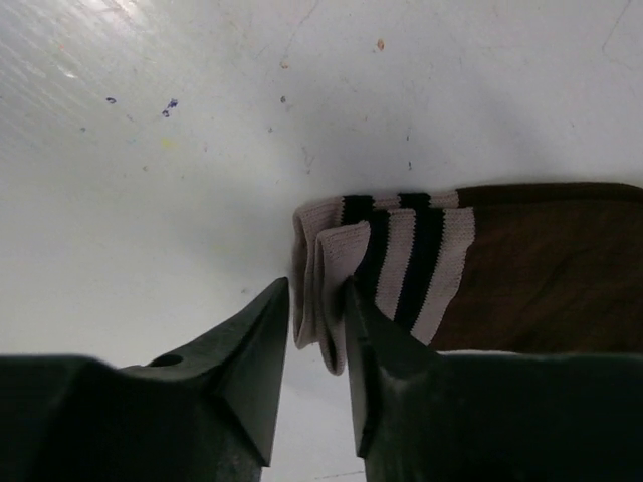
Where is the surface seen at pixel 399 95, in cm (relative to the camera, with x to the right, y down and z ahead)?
(2.1, -4.3, 11.8)

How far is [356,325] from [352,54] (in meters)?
0.074

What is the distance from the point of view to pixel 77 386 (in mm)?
33

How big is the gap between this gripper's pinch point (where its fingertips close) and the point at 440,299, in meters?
0.054

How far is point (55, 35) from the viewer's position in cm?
10.1

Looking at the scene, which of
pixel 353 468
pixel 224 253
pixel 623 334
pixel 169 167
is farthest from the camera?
pixel 353 468

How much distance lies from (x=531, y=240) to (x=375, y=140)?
75mm

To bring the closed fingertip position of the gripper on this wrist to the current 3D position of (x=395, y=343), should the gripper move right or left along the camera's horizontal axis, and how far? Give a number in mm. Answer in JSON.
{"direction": "right", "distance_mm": 20}

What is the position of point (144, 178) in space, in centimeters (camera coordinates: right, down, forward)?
(-5.9, -1.9, 12.6)

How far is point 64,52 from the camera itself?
0.339 feet

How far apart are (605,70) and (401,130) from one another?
0.063 m

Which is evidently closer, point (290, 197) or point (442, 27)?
point (442, 27)

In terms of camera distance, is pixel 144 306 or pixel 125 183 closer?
pixel 125 183

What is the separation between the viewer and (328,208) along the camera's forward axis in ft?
0.448

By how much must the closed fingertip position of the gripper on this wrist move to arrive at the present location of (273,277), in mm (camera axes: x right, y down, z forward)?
(-17, -3, 6)

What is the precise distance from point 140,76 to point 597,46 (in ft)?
0.431

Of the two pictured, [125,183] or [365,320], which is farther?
[125,183]

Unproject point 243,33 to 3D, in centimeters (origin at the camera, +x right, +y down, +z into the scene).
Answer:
(-2.3, -5.5, 10.4)

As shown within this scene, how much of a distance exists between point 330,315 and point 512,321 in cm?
8.6

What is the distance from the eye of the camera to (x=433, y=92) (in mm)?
118

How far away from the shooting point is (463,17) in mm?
107

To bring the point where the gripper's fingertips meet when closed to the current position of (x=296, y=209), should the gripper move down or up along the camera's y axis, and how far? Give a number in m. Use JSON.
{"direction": "up", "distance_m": 0.029}

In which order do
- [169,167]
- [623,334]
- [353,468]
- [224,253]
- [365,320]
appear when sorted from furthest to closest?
[353,468] → [623,334] → [224,253] → [169,167] → [365,320]

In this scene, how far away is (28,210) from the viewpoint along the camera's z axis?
129 millimetres

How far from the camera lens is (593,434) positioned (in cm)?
3.0

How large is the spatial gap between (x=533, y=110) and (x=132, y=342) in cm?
17.9

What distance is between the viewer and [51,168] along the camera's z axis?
0.397 ft
